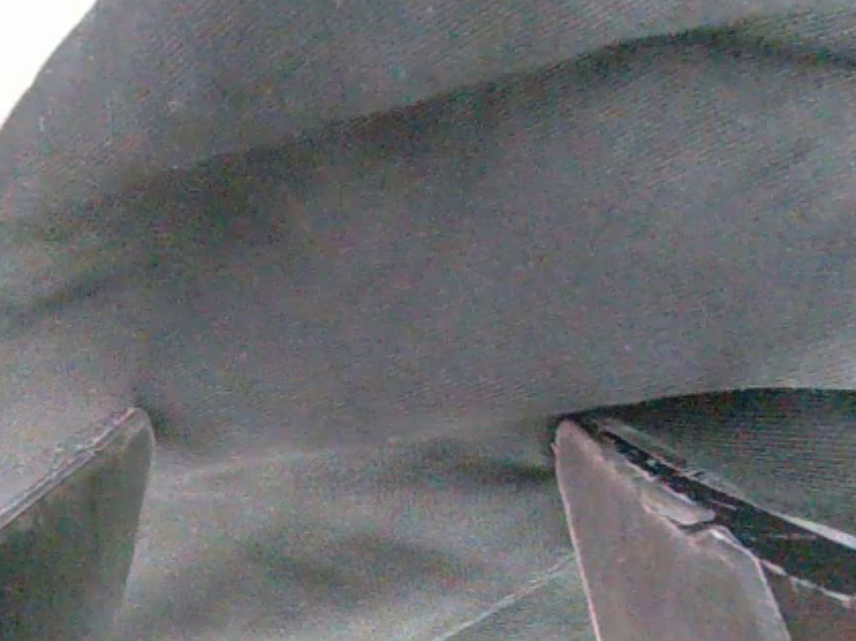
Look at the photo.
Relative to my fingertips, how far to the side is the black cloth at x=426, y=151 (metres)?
Right 0.012 m.
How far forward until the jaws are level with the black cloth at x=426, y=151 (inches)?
0.9 in.
